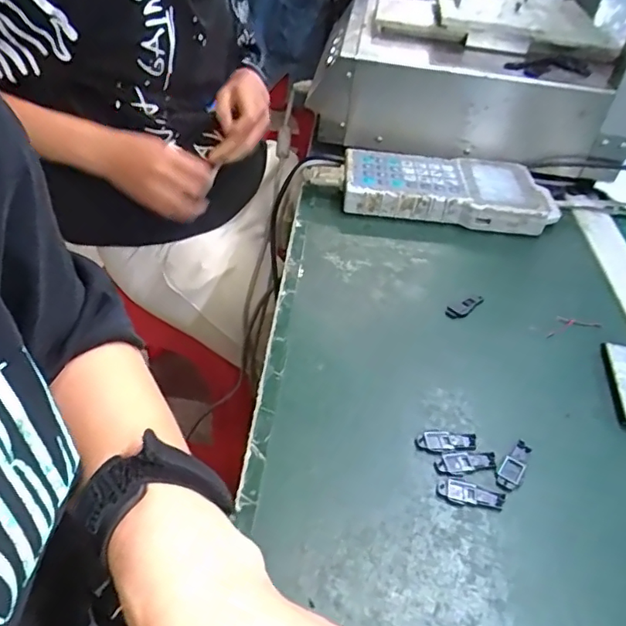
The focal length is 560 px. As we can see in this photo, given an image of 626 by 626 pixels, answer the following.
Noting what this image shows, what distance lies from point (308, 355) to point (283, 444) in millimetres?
82

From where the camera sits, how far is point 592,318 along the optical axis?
472 millimetres

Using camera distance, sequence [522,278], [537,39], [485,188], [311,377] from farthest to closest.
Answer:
[537,39] > [485,188] > [522,278] > [311,377]

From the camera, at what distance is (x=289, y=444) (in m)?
0.357

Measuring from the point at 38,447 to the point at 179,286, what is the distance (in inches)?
21.77

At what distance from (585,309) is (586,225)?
17.8 cm

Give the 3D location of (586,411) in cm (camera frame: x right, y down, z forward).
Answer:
(19.4, 7.0, 40.0)

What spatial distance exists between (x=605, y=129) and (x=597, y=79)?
0.054 meters

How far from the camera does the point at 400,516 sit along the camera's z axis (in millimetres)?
326

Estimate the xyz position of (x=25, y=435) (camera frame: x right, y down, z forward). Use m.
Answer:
(-0.107, 0.046, 0.209)

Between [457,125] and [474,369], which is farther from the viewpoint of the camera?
[457,125]

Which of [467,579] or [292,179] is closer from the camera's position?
[467,579]

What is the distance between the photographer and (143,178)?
664 millimetres

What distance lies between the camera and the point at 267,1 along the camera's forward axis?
1526 millimetres

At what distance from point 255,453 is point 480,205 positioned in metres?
0.336

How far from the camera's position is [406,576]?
0.304m

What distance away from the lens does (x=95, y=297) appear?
0.318m

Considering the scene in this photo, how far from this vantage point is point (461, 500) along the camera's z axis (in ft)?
1.108

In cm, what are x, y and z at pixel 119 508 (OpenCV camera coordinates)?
(-7.6, 7.7, 22.0)

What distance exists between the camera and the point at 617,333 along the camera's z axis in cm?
46.1

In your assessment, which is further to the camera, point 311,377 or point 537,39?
point 537,39

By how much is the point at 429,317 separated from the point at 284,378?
0.454 feet

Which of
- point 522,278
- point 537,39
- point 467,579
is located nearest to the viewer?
point 467,579
